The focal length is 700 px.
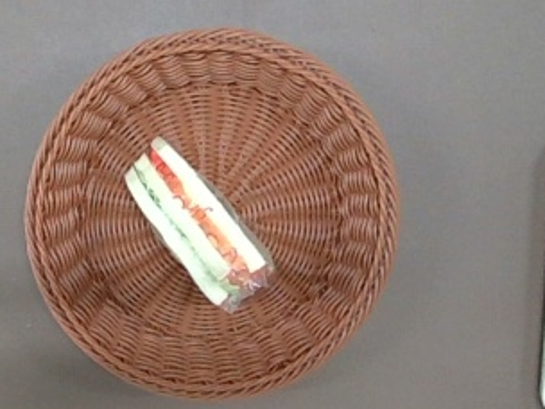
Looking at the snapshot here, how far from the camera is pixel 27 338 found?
1.936 feet

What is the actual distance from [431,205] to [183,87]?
0.776 ft

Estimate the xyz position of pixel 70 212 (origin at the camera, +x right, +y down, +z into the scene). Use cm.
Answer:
(-16.8, 0.6, 56.6)

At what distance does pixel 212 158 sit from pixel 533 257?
29.8 cm

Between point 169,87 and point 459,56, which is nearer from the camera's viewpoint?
point 169,87

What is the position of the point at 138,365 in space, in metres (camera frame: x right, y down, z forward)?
(-0.111, 0.133, 0.562)

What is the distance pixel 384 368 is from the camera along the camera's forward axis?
2.096 ft

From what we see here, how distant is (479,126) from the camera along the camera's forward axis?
2.058 feet

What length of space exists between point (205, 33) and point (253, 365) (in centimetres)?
27.1

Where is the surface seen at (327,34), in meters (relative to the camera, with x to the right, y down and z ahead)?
(0.043, -0.139, 0.601)

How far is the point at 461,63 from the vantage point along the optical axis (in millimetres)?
619

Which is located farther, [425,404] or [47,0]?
[425,404]

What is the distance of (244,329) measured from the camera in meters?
0.603

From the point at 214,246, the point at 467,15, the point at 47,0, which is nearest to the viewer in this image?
the point at 214,246

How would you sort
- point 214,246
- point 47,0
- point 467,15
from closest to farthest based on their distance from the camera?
point 214,246 → point 47,0 → point 467,15

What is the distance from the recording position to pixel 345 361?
2.076 ft

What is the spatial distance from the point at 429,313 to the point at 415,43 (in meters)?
0.232

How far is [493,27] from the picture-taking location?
620mm

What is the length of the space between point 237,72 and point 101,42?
0.117m

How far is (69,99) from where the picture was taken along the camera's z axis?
0.524m

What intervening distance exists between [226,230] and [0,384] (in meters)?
0.270

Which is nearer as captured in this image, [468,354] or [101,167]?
[101,167]

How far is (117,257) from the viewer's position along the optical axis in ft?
1.925
